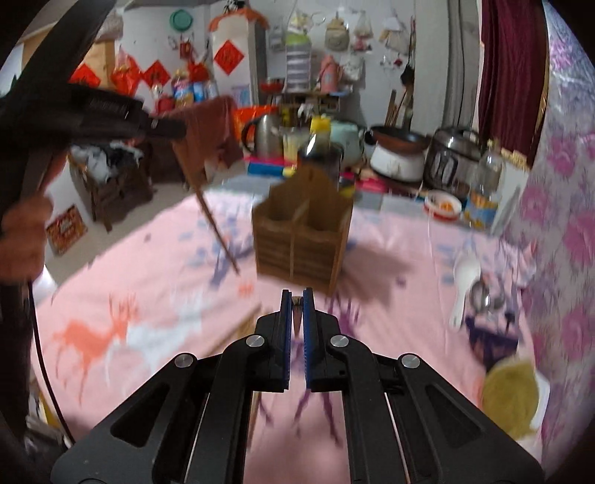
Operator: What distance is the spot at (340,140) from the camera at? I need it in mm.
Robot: Estimated at 837 mm.
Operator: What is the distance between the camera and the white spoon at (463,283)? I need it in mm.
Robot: The white spoon at (463,283) sits about 370 mm away.
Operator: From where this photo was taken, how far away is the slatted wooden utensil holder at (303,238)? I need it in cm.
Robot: About 33.8 cm from the camera.
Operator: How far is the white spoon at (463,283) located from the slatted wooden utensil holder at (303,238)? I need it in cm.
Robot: It's about 34.1 cm.
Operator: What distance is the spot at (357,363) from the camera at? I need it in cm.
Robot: About 6.7 cm from the camera.
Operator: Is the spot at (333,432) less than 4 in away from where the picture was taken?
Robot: Nope.
